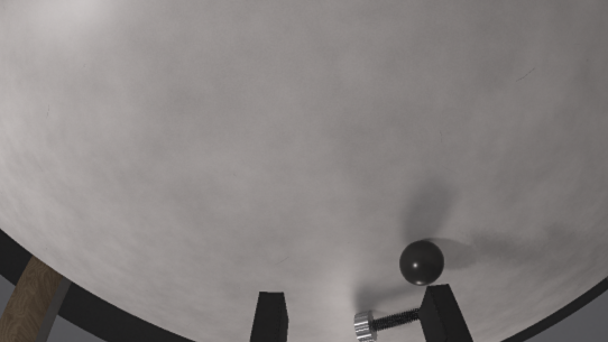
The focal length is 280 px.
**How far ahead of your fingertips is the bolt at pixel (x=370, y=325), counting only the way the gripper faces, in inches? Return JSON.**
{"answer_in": 4.2}

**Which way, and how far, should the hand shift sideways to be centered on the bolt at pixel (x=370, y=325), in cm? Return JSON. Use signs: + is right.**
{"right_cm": 3.9}

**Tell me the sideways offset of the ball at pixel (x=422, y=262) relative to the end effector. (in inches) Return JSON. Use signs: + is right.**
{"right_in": 2.4}

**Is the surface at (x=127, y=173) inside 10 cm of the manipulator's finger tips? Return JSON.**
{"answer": false}

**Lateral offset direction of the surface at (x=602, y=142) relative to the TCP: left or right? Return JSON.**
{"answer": "right"}

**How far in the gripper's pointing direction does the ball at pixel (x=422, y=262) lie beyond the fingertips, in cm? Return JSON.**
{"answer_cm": 7.3}

